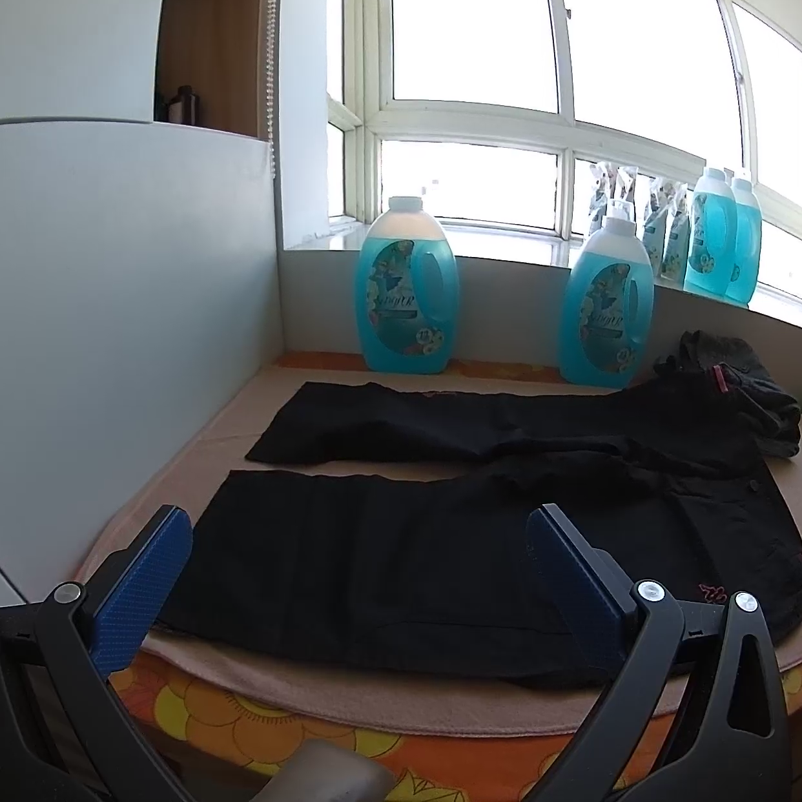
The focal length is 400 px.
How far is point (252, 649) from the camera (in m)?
0.211
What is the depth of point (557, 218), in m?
1.140
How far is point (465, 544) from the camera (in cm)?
29.6
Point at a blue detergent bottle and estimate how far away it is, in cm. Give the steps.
Pixel: (407, 281)
Edge pixels: (354, 285), (458, 285)
Span in pixels = 458 - 354 = 104 px
Physical span ≈ 15.7 cm
Depth = focal length × physical span / span in pixels = 400 × 15.7 / 104 = 60.4 cm
